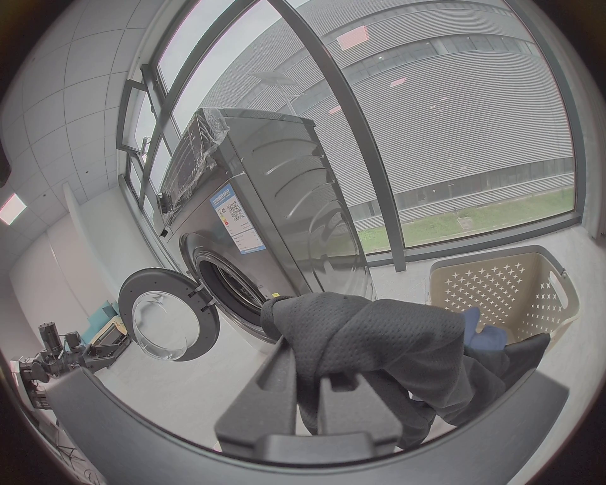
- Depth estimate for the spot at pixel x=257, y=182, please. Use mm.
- 236 mm
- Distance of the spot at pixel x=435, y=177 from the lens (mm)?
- 672 mm
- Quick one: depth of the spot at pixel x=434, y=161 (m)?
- 0.635 m
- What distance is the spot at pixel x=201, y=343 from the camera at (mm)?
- 568 mm
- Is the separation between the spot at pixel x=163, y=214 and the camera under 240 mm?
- no
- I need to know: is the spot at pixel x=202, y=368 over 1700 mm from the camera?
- no
